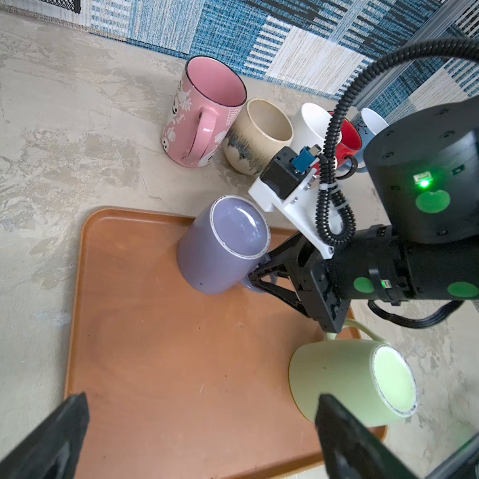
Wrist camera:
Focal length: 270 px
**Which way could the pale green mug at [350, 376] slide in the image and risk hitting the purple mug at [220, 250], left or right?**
Left

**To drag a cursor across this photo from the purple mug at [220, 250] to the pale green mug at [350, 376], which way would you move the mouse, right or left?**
Right

